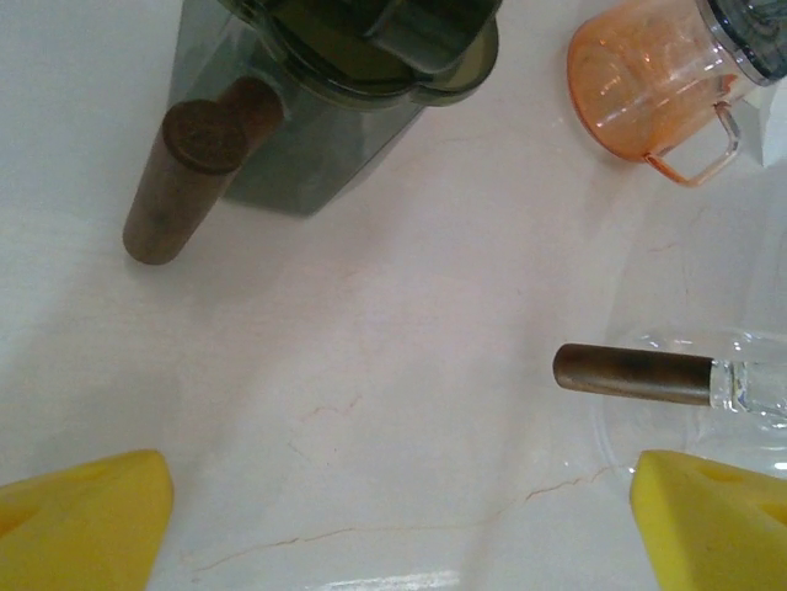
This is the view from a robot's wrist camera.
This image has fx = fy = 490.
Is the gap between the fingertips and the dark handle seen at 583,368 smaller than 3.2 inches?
No.
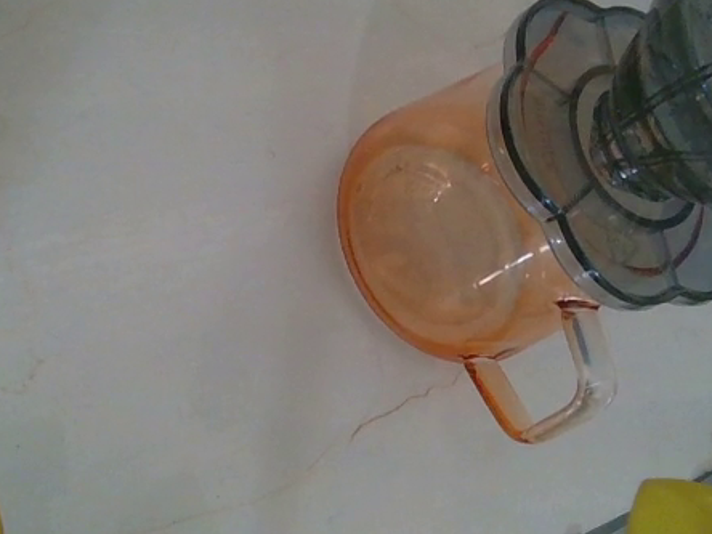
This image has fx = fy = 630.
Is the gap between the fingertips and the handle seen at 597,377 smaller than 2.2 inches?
No.
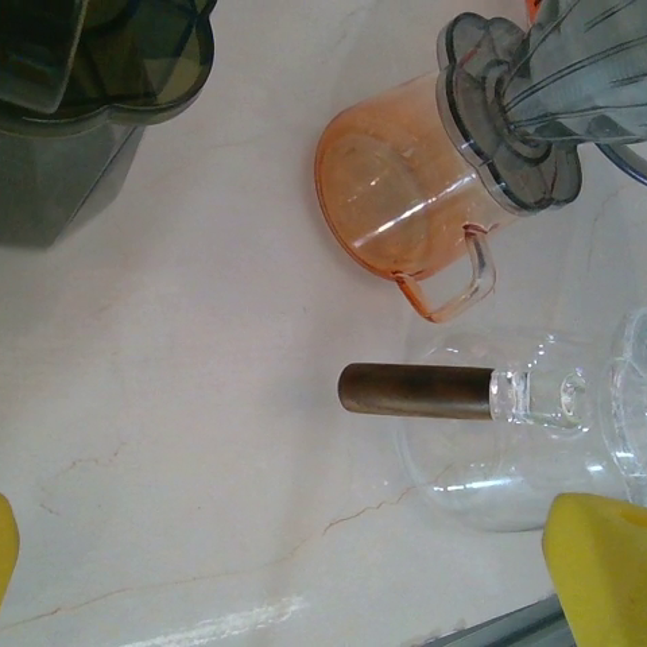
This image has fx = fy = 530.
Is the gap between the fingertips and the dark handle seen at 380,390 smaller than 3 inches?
No.
